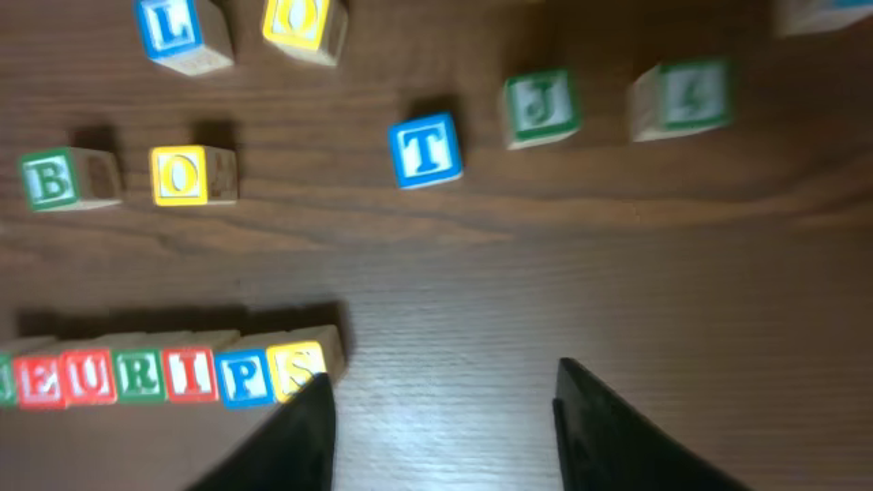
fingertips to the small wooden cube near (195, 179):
19 centimeters
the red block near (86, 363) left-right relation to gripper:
left
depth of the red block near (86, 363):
24 centimeters
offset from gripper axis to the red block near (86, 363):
left 19 centimeters, down 9 centimeters
